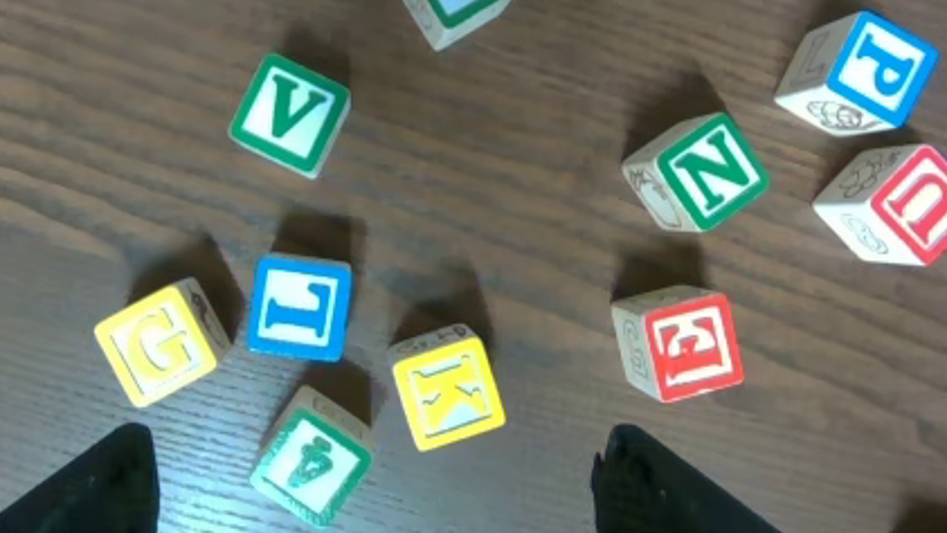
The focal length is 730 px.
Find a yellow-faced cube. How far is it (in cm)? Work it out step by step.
Position in the image: (165, 340)
Edges: (141, 299), (187, 384)
Span in the image = √((187 − 141)² + (384 − 299)²) = 97 px
Real span ≈ 3.1 cm
Distance = focal length × real span / span in the image = 730 × 3.1 / 97 = 23.3 cm
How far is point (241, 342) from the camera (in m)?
0.262
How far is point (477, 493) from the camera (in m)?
0.264
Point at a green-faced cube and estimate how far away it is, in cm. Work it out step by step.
Position in the image: (693, 174)
Edges: (667, 131), (726, 219)
Span in the image = √((726 − 667)² + (219 − 131)²) = 106 px
Real span ≈ 3.4 cm
Distance = focal length × real span / span in the image = 730 × 3.4 / 106 = 23.4 cm
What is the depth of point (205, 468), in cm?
26.1
